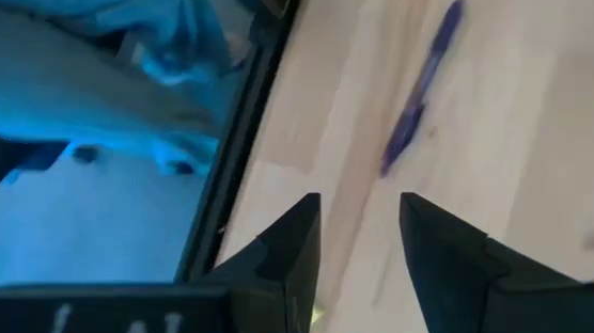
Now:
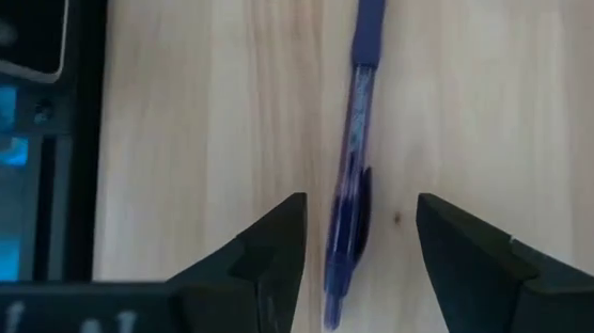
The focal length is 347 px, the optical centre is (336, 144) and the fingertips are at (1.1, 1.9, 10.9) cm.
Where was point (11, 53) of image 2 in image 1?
out of view
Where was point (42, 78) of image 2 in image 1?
[277, 13]
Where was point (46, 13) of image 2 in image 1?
out of view
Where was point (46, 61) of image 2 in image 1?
[281, 5]
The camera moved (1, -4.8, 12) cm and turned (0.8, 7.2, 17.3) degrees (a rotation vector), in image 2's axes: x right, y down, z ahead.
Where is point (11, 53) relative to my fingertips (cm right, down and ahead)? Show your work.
Same point in image 1: out of view, so can't triangulate
Depth ≈ 11.9 cm
Right of the camera ≈ -11.3 cm
Down from the camera ≈ -3.1 cm
From the fingertips = (right, down, depth) - fingertips = (-11.3, -3.1, 11.9) - (1.1, 1.9, 10.9) = (-12.4, -5.0, 1.0) cm
Is that point where the fingertips would close? no
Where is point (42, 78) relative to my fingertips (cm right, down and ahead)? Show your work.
Same point in image 1: (277, 13)
Lens distortion: small
Without the rotation = (277, 13) rotated by (-0.8, -7.2, -17.3) degrees = (195, 45)
Parallax in x = 195 - 42 = 153 px
Pixels from centre = 195 - 336 = -141 px
Depth = (focal length * move right - pixels from centre * move ahead) / parallax = (347 * 1 - (-141) * 12) / 153 = (347 - (-1692)) / 153 = 2039 / 153 = 13.3 cm
Right of the camera ≈ -11.5 cm
Down from the camera ≈ -2.6 cm
From the fingertips = (right, down, depth) - fingertips = (-11.5, -2.6, 13.3) - (1.1, 1.9, 10.9) = (-12.6, -4.5, 2.4) cm
Is that point where the fingertips would close? no
